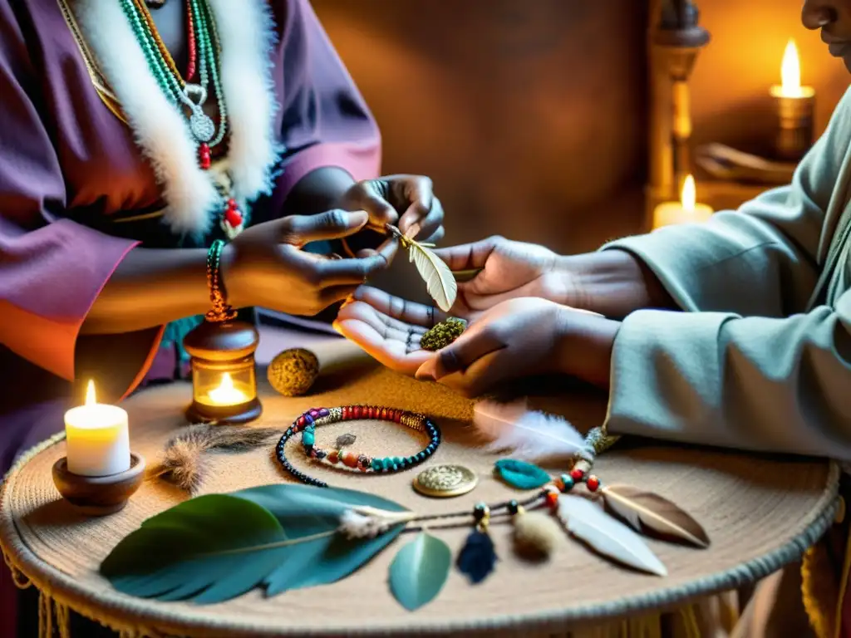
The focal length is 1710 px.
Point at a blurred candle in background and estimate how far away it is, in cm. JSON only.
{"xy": [792, 109], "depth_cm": 217.4}
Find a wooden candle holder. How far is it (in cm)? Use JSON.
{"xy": [99, 488], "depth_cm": 131.6}
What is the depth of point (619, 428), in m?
1.403
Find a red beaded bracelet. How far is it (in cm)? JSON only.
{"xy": [349, 456], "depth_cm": 139.5}
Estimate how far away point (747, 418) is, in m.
1.389
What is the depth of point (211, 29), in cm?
166.8
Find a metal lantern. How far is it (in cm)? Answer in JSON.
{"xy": [223, 373], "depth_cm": 150.0}
